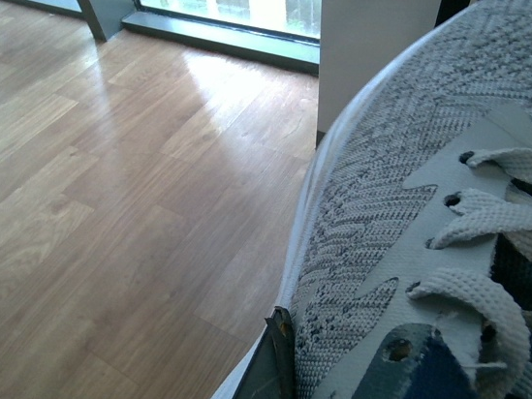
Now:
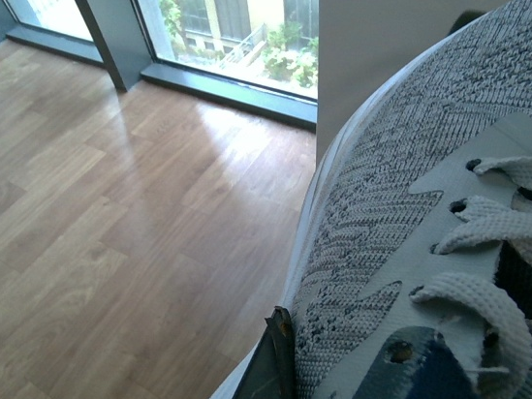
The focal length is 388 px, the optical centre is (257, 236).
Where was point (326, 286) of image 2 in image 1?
moved
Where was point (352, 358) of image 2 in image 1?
on the gripper
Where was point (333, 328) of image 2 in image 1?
on the gripper
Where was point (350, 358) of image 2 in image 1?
on the gripper
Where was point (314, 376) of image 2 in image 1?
on the gripper
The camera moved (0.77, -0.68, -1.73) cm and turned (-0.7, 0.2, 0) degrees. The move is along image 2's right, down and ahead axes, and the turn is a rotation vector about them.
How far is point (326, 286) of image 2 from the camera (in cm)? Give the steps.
Same point in image 1: it moved, so can't triangulate
Estimated depth ~ 9.2 cm
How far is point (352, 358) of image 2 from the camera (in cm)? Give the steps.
Same point in image 1: it moves with the camera, so can't triangulate
Estimated depth ~ 7.0 cm
